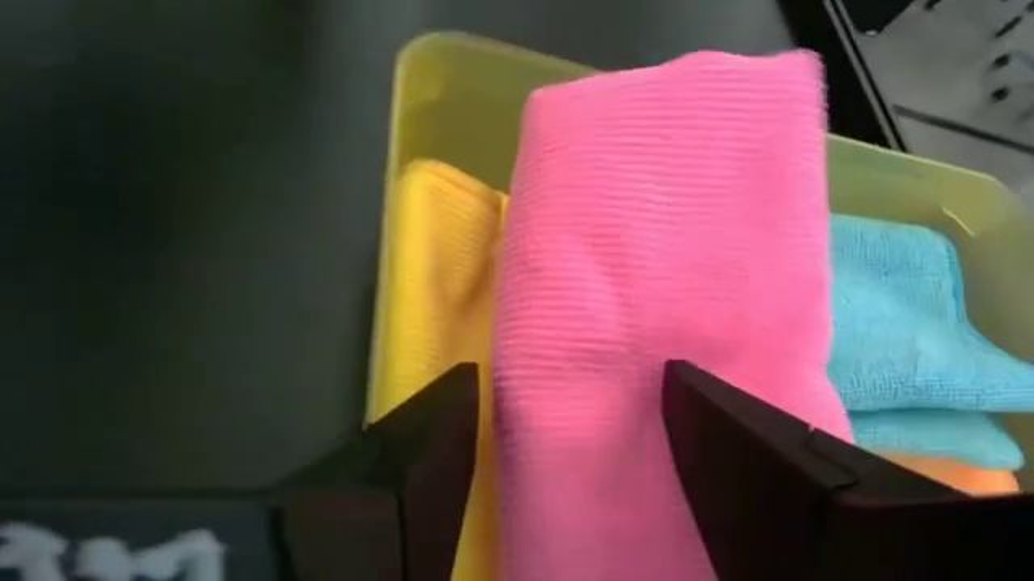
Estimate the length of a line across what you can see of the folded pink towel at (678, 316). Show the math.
Physical size ≈ 7.4 cm
Endpoints: (495, 323), (831, 311)
Size in pixels = sqrt((831 - 495)^2 + (323 - 311)^2) = 336 px
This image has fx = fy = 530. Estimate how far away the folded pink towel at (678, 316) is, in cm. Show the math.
Depth = focal length * physical size / size in pixels = 530 * 7.4 / 336 = 11.7 cm
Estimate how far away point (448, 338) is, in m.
0.124
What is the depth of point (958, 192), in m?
0.203
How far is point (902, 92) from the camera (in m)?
2.073
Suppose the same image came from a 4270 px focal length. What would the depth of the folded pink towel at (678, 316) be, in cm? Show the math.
Depth = focal length * physical size / size in pixels = 4270 * 7.4 / 336 = 94.0 cm
